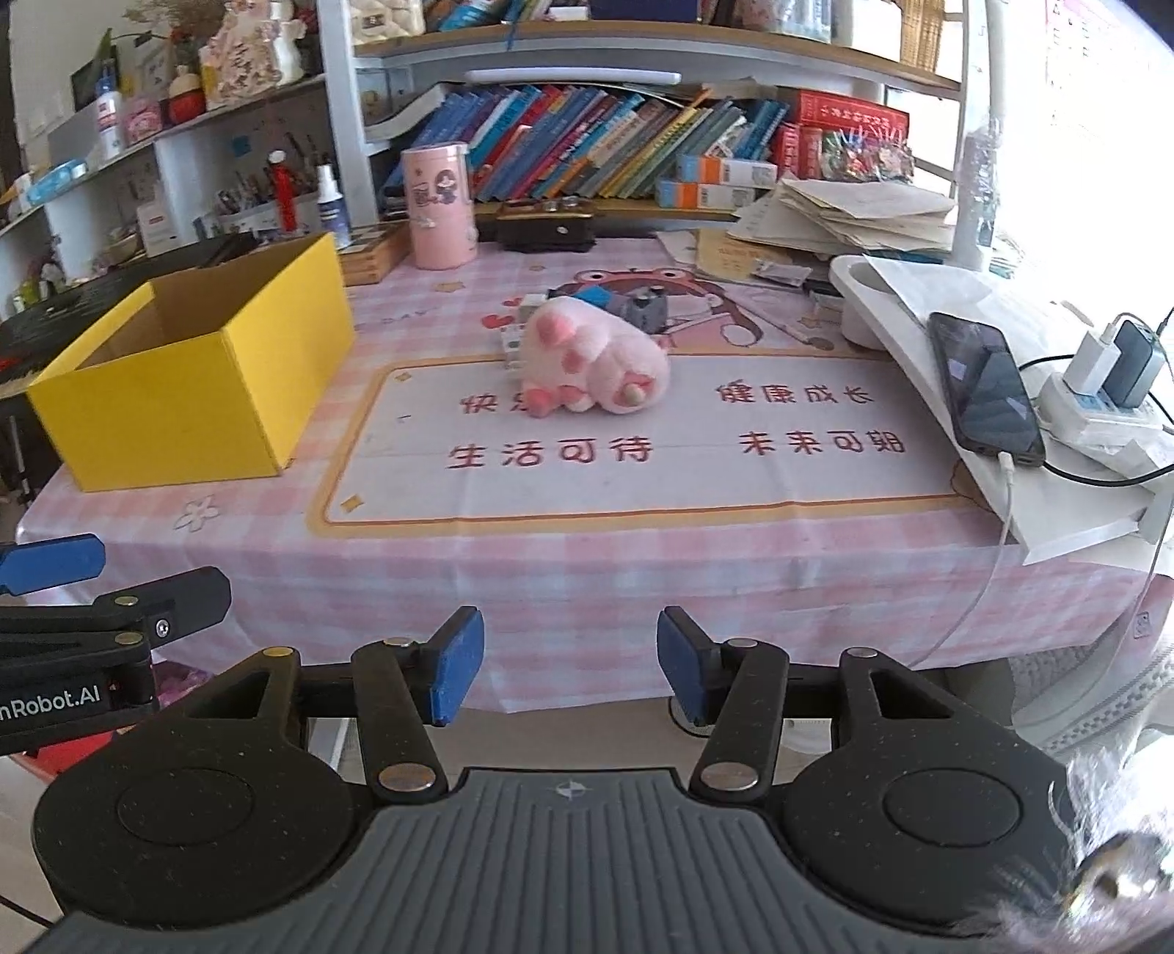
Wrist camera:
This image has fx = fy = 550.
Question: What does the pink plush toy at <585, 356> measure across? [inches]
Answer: About 2.7 inches.

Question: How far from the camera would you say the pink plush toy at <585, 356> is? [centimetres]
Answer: About 34.9 centimetres.

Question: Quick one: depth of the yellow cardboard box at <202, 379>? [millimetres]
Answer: About 292 millimetres.

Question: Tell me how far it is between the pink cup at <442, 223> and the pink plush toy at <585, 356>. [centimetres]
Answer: About 38.5 centimetres.

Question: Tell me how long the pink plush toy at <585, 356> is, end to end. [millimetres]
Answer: About 99 millimetres.

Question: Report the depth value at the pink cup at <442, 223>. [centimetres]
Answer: About 60.4 centimetres.

